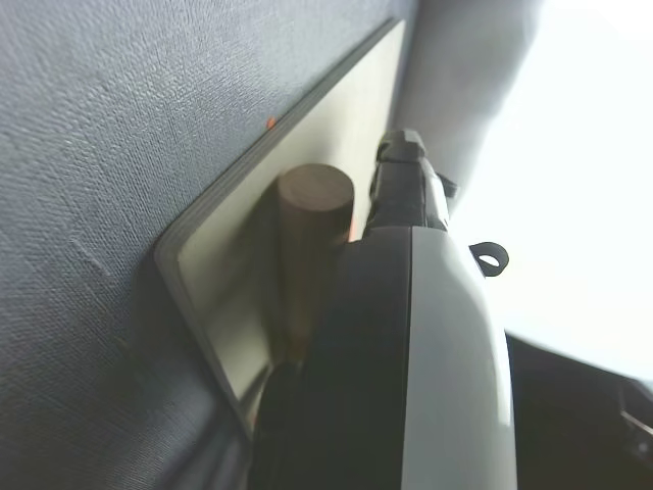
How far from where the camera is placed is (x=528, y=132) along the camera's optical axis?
33.5 cm

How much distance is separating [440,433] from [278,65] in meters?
0.107

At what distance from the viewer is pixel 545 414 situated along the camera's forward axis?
21.15 inches

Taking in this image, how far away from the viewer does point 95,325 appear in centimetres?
6.7

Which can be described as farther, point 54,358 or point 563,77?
point 563,77

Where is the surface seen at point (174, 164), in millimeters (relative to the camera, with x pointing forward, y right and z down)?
(75, -41, -21)

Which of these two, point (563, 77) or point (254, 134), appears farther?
point (563, 77)

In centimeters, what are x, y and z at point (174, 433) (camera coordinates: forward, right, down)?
(11.6, -6.4, 6.3)

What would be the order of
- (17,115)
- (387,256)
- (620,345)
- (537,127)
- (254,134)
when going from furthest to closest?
(620,345) > (537,127) > (254,134) > (387,256) > (17,115)

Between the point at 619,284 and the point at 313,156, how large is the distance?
1.613 feet

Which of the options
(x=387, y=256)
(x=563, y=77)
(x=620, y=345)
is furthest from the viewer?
(x=620, y=345)

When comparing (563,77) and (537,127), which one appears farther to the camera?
(537,127)

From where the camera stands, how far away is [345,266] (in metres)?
0.071

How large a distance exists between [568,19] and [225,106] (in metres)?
0.319

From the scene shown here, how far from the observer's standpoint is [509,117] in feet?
1.078

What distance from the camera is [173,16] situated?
2.40 inches

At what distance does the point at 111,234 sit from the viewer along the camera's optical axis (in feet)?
0.211

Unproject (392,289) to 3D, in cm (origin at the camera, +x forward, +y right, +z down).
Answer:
(6.6, 0.8, 0.6)

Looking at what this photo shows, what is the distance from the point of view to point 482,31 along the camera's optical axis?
0.282 metres

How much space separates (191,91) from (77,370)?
6.4cm

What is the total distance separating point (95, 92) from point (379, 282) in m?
0.059

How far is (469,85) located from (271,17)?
28.1cm

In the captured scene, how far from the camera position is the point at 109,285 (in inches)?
2.67
